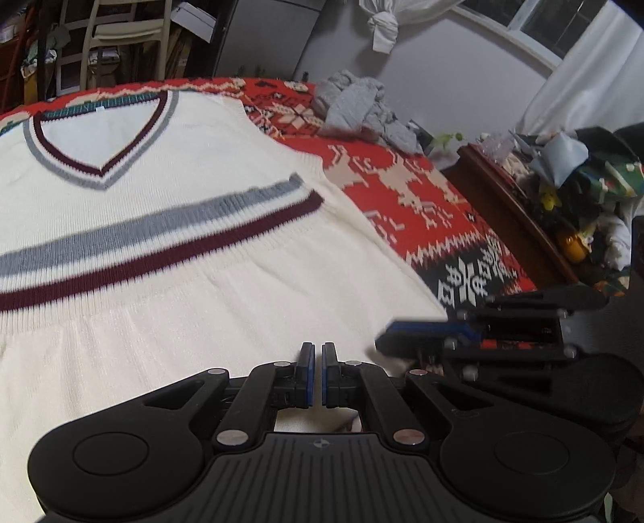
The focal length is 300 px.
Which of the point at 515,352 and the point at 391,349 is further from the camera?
the point at 391,349

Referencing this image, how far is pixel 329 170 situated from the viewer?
0.324 metres

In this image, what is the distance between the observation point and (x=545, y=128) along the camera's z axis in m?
0.697

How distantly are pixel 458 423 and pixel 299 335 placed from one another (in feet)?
0.405

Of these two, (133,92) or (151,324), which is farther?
(133,92)

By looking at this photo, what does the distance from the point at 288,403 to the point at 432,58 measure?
1438 mm

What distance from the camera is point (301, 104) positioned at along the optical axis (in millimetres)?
420

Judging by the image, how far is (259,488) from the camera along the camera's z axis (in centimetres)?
4.4

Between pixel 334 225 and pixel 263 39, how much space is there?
160.1cm

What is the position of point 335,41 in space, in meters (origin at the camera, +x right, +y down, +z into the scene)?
(0.076, -1.344, 1.290)

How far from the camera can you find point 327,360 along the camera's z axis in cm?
12.1

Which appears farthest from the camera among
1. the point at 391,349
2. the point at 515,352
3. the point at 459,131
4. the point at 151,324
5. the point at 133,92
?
the point at 459,131

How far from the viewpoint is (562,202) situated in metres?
0.550

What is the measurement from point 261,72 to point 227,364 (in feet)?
5.663

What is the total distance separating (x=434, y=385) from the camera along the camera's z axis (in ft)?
0.279

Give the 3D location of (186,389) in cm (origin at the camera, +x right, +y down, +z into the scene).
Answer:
(-4.1, 3.3, 8.1)

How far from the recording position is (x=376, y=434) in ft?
0.201

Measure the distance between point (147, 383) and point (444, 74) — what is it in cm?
140.8

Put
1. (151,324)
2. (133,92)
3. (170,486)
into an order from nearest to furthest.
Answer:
(170,486)
(151,324)
(133,92)

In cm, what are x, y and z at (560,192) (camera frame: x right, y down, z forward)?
(59.2, -21.9, 54.4)

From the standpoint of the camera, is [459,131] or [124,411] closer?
[124,411]

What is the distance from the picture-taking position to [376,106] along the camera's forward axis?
1.314ft

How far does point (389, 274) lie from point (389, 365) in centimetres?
7.9
